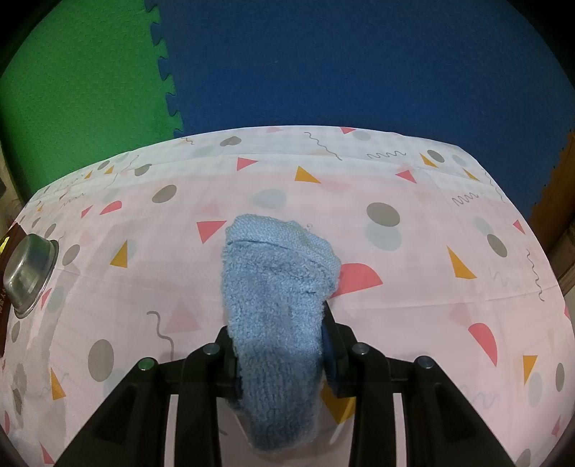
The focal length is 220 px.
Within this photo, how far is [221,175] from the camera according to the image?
226 millimetres

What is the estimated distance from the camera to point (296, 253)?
10.5cm

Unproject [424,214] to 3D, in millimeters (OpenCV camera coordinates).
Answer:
(134, -31, 177)

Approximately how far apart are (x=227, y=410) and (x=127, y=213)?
22.0cm

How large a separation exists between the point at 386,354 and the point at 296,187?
16.1 cm

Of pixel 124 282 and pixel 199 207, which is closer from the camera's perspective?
pixel 124 282

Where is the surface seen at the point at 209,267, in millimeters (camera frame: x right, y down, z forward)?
(-52, 14, 150)

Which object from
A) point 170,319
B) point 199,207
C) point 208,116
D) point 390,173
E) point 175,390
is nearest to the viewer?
point 175,390

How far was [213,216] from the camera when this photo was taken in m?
0.184

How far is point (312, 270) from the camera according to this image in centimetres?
10.4

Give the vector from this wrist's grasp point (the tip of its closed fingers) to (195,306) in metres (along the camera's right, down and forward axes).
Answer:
(-0.057, 0.001, 0.001)

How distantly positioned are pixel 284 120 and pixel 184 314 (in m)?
0.316

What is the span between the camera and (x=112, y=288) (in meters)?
0.138

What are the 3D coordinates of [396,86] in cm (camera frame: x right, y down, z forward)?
(18.0, -25.8, 24.7)

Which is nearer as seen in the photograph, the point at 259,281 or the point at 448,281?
the point at 259,281

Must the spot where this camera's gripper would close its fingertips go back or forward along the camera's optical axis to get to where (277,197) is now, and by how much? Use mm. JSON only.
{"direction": "forward", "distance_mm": 67}

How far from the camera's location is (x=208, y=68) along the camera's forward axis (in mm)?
246

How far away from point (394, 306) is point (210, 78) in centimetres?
38.3

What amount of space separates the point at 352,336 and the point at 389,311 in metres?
0.050

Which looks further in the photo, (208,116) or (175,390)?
(208,116)

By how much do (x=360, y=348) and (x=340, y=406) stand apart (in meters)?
0.044

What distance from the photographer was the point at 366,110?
0.943ft

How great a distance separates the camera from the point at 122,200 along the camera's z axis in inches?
8.70

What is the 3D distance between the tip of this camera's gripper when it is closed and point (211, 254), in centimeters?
6.8

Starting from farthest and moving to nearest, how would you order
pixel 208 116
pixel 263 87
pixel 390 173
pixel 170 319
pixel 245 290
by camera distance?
pixel 208 116 > pixel 263 87 > pixel 390 173 > pixel 170 319 > pixel 245 290

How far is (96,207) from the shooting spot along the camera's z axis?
22.0cm

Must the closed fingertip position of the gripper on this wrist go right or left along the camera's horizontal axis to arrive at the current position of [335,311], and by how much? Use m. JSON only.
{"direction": "right", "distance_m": 0.030}
